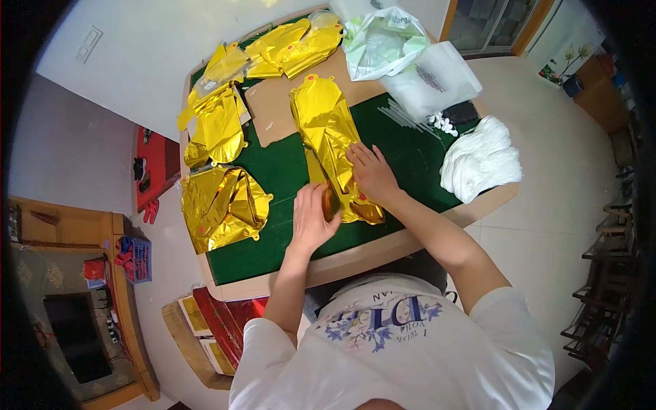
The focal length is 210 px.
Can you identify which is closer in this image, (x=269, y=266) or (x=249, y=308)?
(x=269, y=266)

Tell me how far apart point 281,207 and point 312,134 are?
0.193m

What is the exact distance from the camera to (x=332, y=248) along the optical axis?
46.5 cm

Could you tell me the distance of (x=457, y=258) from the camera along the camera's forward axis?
0.277 metres

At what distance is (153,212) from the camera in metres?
1.626

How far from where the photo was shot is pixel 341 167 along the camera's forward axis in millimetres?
477

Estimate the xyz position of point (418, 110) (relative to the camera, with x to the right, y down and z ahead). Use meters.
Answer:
(0.221, -0.231, 0.456)

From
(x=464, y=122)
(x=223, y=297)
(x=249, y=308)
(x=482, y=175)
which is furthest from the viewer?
(x=249, y=308)

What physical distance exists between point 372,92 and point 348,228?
35.1 cm

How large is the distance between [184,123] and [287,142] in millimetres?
449

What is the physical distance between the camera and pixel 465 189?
373mm

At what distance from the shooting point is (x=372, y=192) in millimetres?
440

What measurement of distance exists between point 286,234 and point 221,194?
0.674 feet

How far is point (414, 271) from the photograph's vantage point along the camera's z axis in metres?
2.162

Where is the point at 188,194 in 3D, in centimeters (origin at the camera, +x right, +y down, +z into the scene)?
(-41.6, -2.4, 51.6)

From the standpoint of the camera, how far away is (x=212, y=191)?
503 mm

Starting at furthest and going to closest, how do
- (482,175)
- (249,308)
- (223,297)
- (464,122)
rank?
(249,308) > (223,297) > (464,122) > (482,175)

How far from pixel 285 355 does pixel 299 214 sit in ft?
0.853

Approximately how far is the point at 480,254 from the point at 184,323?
1.028 m

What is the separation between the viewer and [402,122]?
0.467 metres

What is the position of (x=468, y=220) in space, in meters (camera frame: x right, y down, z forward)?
(0.338, 0.045, 0.429)

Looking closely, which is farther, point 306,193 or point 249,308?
point 249,308

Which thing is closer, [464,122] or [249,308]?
[464,122]
